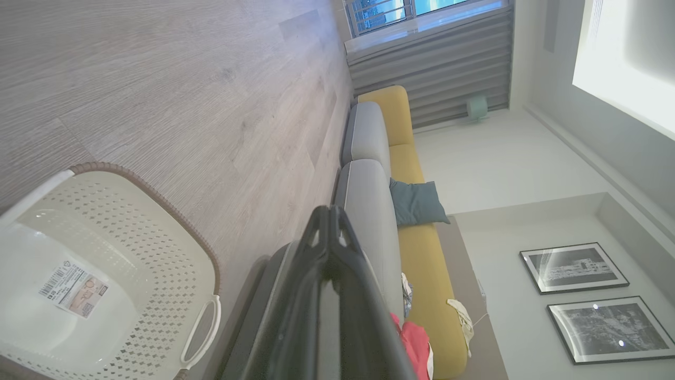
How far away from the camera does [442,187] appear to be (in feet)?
9.36

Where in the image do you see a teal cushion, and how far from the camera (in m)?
(416,203), 2.070 m

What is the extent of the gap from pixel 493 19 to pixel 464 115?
4.151ft

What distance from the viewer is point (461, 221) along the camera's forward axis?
8.470ft

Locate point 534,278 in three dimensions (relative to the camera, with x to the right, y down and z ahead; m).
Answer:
(1.705, 0.830, 2.143)

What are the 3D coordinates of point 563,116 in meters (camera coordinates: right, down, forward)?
(2.820, -0.798, 3.083)

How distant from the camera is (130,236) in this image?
16.46 inches

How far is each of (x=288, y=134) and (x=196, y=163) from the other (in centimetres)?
61.3

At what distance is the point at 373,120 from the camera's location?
242.6 cm

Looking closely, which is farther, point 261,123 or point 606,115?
point 606,115

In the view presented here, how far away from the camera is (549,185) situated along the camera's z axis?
251.0 centimetres

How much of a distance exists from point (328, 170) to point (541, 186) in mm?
2250

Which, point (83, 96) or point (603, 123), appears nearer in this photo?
point (83, 96)

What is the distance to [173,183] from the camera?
0.57 meters

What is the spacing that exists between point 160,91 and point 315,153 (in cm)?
100.9

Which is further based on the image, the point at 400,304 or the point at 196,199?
the point at 400,304

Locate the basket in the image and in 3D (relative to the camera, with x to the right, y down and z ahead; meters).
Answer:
(157,211), at (-0.269, 0.045, 0.387)

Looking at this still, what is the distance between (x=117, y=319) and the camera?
40.5 cm

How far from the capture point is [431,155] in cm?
337.6
